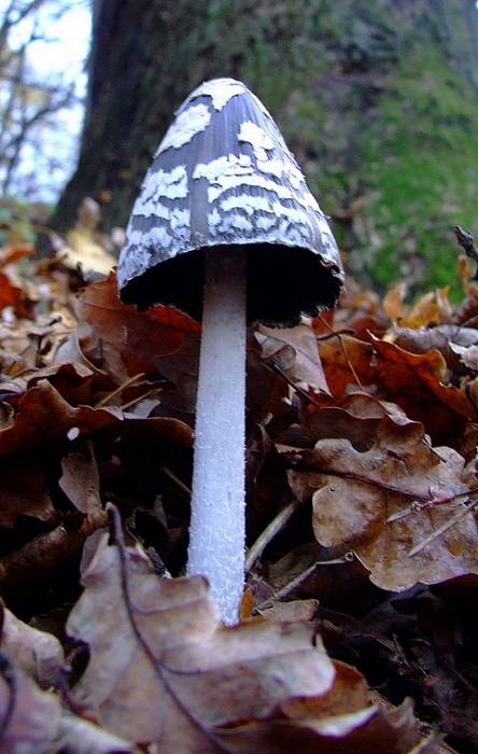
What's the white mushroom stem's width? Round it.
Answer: 1 cm.
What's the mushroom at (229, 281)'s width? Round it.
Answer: 6 cm.
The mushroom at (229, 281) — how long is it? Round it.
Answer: 14 cm.
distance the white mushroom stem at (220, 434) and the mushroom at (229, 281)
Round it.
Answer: 4 cm.
